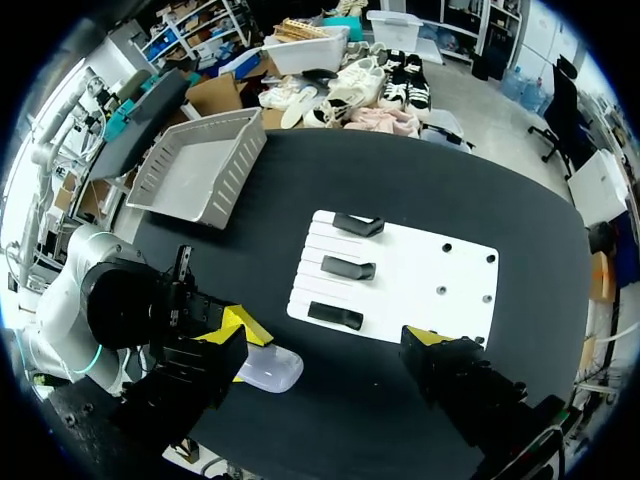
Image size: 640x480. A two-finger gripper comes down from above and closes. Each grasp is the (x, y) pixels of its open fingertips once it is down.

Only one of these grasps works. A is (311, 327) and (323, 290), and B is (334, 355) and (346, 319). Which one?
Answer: A

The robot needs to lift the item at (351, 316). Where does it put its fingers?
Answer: [[332, 330], [340, 298]]

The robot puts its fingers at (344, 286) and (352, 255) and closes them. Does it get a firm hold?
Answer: Yes

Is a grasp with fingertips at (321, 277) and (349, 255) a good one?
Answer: Yes

